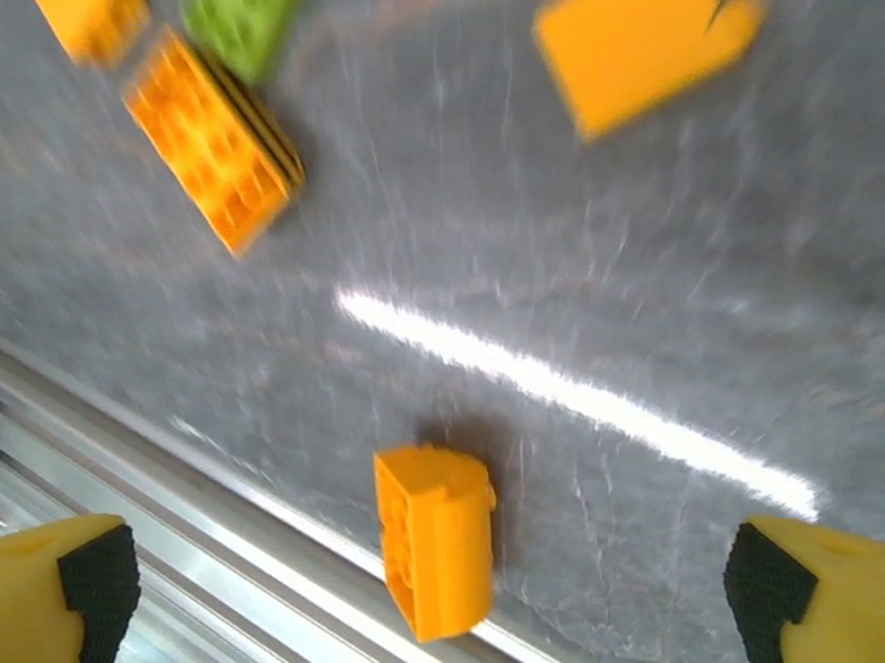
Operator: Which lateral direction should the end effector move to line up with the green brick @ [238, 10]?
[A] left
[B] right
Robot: [A] left
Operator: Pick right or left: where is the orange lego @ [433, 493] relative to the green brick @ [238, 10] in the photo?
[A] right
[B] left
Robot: [A] right
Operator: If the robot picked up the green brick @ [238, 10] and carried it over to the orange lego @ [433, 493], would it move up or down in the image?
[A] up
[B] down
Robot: [B] down
